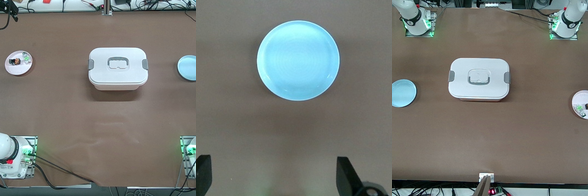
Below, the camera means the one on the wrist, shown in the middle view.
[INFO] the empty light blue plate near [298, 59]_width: 186 millimetres
